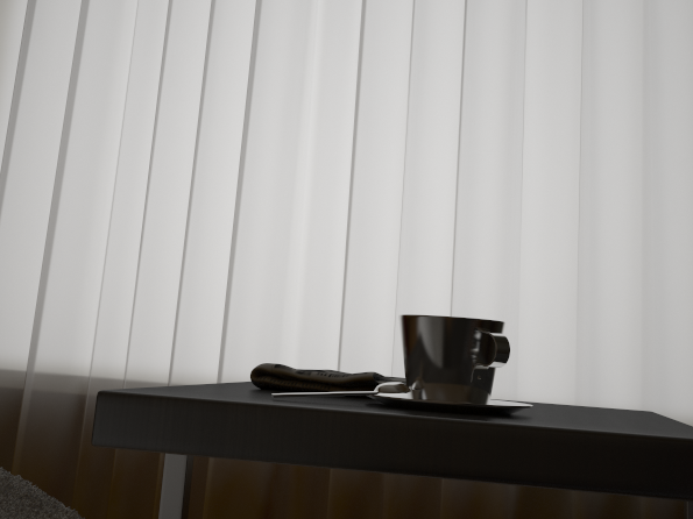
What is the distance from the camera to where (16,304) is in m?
2.21

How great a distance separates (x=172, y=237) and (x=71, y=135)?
33 centimetres

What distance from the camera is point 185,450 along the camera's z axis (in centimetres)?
85

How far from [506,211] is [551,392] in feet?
1.07

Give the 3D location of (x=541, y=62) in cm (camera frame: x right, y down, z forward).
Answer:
(37, -37, 193)

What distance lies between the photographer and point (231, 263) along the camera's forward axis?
79.8 inches

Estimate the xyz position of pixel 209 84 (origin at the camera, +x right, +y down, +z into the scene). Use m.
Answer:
(-0.28, -0.36, 2.09)

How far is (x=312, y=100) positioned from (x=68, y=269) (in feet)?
2.02

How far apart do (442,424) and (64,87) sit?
168cm

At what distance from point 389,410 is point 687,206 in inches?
44.3

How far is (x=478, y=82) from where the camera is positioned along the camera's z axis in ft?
6.31

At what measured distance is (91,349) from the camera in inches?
85.5

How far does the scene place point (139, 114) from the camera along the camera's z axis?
2.16 m

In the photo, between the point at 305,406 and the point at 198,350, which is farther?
the point at 198,350

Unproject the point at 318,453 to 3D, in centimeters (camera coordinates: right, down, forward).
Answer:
(-2, 15, 83)

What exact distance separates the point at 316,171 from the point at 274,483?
592 mm

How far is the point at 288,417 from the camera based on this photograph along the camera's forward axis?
0.83 metres

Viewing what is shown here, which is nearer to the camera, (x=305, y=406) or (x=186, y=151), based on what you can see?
(x=305, y=406)

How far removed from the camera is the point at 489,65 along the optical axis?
193 cm

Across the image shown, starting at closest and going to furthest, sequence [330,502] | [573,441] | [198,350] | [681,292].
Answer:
[573,441], [681,292], [330,502], [198,350]

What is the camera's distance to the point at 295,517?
1.97m

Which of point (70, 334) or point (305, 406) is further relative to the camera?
point (70, 334)

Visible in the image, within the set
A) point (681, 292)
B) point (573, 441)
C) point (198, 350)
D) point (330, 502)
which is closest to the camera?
point (573, 441)
